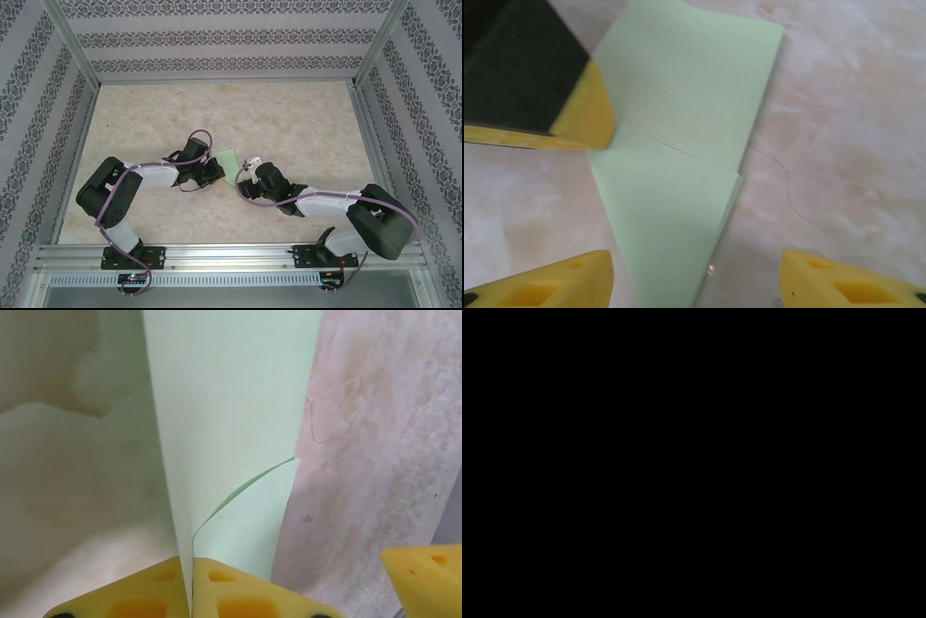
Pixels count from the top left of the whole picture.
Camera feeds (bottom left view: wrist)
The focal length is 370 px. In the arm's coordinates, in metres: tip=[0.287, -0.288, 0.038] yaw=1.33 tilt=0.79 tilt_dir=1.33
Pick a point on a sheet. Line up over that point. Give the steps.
Sheet: pixel (235, 352)
Going straight down, the gripper lands at: (138, 533)
Error right in the picture ≈ 0.039 m
Error up in the picture ≈ 0.047 m
Picture right, in the arm's axes = (cos(yaw), sin(yaw)) = (cos(1.33), sin(1.33)) = (0.238, 0.971)
Picture up, in the arm's axes = (-sin(yaw), cos(yaw)) = (-0.971, 0.238)
Move = error right * picture right + error up * picture up = 0.039 * (0.238, 0.971) + 0.047 * (-0.971, 0.238) = (-0.036, 0.049) m
Goal = tip + move = (0.287, -0.288) + (-0.036, 0.049) = (0.251, -0.239) m
Length of the move = sqrt((-0.036)^2 + 0.049^2) = 0.061 m
Lined up already (within 0.02 m)? 0.061 >= 0.02, so no
